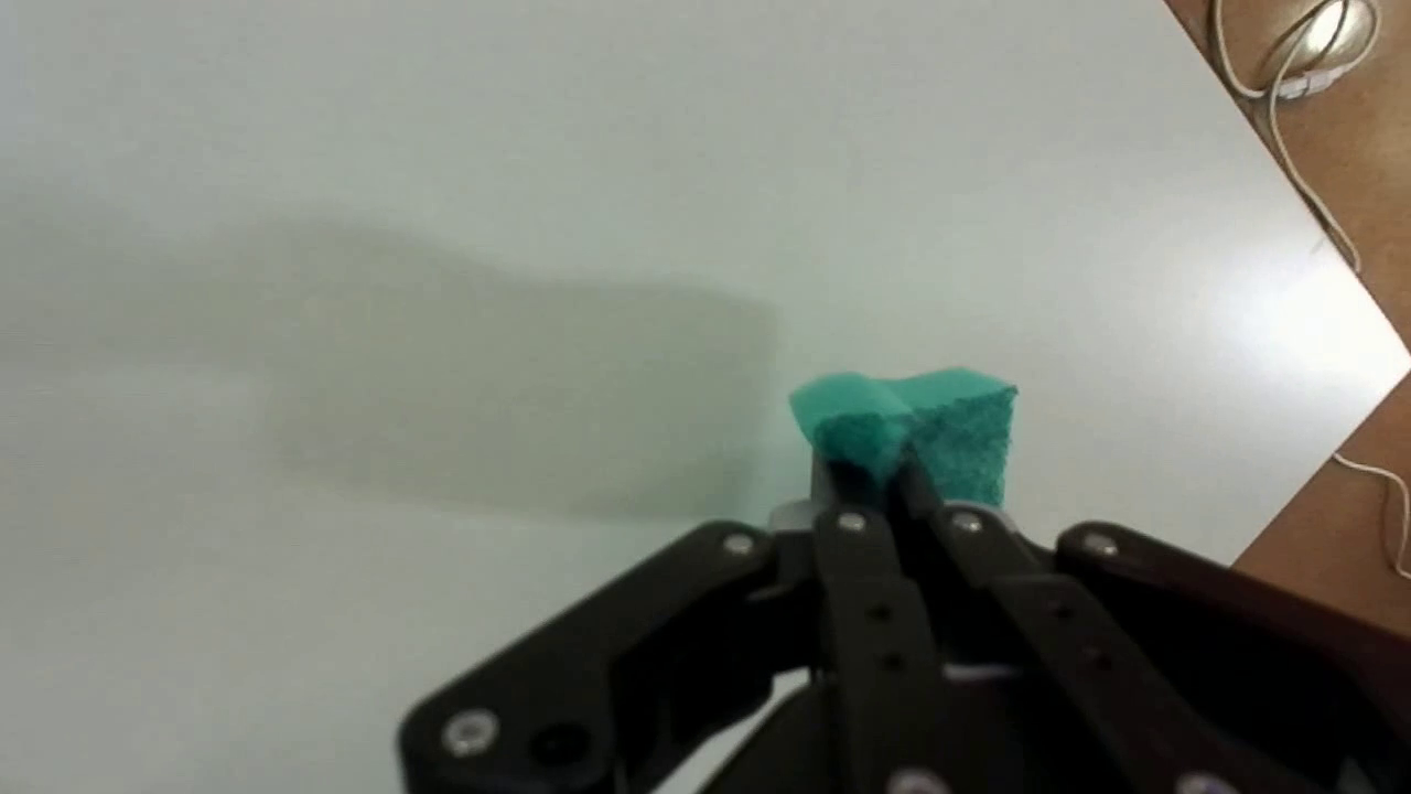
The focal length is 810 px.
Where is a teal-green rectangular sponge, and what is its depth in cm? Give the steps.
Pixel: (943, 411)
Edges: (791, 408), (1009, 442)
Apparent span = sqrt((1009 - 791)^2 + (442 - 408)^2) = 221 px
Physical span: about 4.6 cm
Distance = focal length * physical span / apparent span = 810 * 4.6 / 221 = 16.9 cm
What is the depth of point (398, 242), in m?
0.172
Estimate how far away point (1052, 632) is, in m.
0.094
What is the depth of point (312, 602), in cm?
19.6
